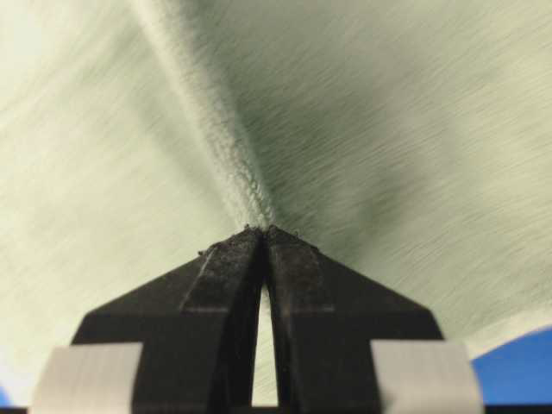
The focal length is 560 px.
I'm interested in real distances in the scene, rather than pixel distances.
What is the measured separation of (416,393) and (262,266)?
0.07 meters

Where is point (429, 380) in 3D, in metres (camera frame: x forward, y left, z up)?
(0.075, -0.021, -0.022)

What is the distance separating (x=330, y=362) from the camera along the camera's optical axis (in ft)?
0.25

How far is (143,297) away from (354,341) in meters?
0.04

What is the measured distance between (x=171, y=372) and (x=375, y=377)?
28 millimetres

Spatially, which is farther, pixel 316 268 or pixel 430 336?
pixel 316 268

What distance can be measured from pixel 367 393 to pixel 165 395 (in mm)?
27

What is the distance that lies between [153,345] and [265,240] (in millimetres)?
64

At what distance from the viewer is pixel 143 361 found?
0.08 meters

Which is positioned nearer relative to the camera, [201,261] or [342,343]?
[342,343]

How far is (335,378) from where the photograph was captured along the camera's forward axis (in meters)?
0.08

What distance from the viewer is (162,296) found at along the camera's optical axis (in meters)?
0.09

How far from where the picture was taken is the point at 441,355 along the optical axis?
78 mm

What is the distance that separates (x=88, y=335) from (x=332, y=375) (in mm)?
35

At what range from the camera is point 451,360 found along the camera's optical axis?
0.08 meters

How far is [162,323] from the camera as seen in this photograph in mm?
83

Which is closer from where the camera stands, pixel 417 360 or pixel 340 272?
pixel 417 360

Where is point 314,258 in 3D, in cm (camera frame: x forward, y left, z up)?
(11.6, -0.9, -0.9)

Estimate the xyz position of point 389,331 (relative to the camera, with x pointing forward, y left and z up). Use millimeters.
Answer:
(80, -17, -17)

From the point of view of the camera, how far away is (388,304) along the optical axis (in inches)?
3.48

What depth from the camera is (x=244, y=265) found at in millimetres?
115
